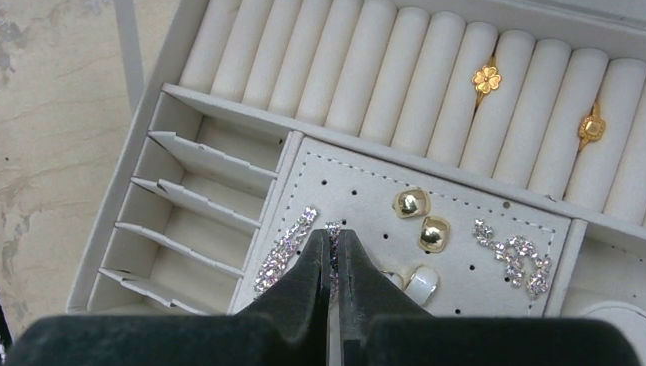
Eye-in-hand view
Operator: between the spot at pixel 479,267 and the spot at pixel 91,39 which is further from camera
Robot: spot at pixel 91,39
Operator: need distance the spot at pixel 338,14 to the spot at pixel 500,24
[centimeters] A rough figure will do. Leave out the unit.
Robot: 6
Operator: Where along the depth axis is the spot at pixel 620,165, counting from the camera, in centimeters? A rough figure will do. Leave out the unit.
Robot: 15
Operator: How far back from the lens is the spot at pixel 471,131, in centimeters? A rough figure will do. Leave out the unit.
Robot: 17
